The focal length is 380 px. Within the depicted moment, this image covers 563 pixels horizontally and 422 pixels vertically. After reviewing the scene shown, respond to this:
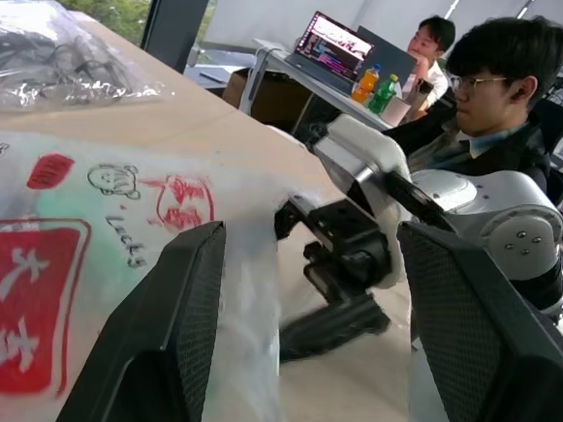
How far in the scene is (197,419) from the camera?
0.232 ft

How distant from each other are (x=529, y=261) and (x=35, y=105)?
46.6 cm

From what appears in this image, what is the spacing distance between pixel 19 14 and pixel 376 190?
51.5 cm

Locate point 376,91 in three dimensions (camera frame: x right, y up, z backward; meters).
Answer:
(0.328, 0.416, -1.318)

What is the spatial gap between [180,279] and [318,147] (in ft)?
0.49

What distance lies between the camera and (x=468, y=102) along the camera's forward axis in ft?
2.96

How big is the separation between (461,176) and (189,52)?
1010mm

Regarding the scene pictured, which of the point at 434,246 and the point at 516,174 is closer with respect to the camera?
the point at 434,246

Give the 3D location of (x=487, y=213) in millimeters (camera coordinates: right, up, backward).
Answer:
(123, -1, -229)

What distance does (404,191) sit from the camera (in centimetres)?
19.7

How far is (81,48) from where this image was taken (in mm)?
467

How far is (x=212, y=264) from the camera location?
8.5 centimetres

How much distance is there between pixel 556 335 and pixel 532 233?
0.674 feet

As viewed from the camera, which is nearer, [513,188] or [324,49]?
[513,188]

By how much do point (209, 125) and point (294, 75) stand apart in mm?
877

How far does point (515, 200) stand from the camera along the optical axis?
23.3 centimetres

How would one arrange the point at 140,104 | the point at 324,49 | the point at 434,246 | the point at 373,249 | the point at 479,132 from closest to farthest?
the point at 434,246, the point at 373,249, the point at 140,104, the point at 479,132, the point at 324,49

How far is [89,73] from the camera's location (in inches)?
17.84

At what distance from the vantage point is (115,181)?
0.19 m

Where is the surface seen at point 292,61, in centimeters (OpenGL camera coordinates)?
(3.8, 54.0, -136.2)

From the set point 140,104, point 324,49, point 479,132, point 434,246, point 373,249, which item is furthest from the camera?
point 324,49

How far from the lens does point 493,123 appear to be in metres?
0.90

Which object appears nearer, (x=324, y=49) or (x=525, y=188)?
(x=525, y=188)
